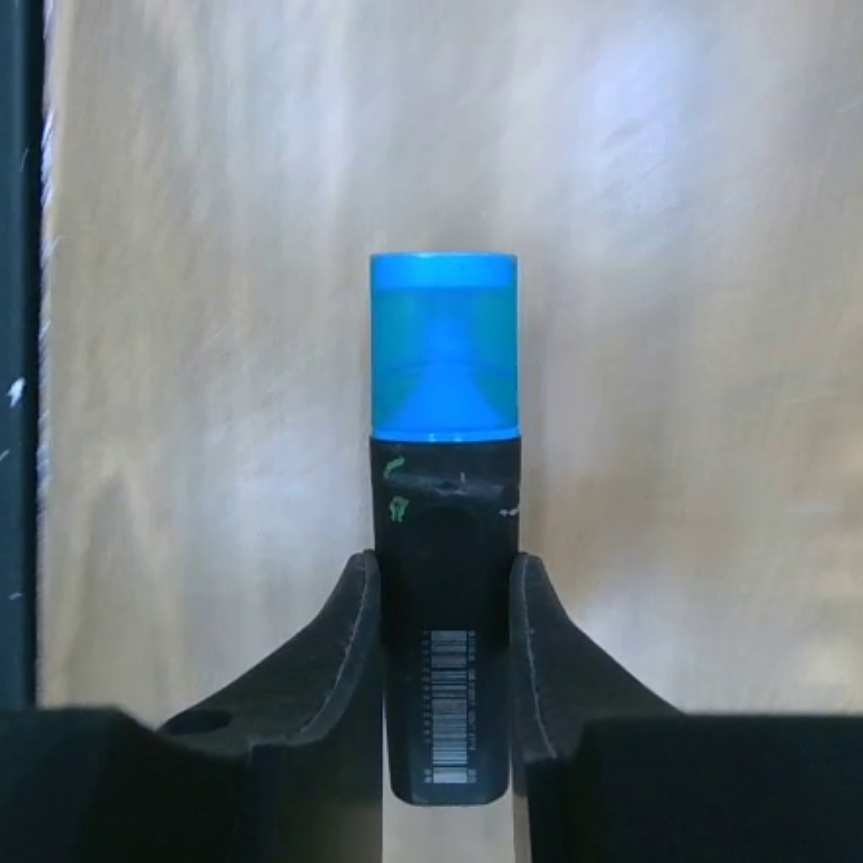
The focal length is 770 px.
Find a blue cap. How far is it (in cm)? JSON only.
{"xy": [444, 307], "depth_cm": 13.0}
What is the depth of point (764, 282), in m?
0.166
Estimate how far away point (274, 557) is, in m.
0.176
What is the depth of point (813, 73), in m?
0.158
